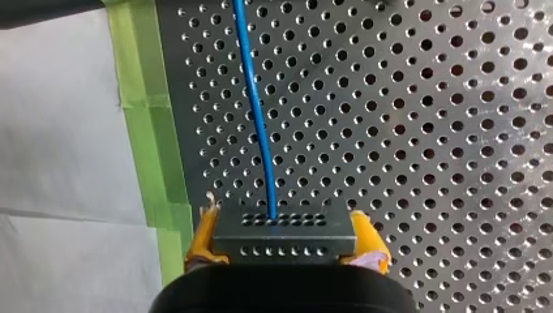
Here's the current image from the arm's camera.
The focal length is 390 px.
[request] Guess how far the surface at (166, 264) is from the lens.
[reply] The depth is 39.9 centimeters.
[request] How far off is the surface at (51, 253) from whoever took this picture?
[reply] About 45.1 centimeters.
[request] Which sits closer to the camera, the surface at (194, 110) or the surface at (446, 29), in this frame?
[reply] The surface at (446, 29) is nearer.
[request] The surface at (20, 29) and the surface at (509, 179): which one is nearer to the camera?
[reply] Should be the surface at (509, 179).
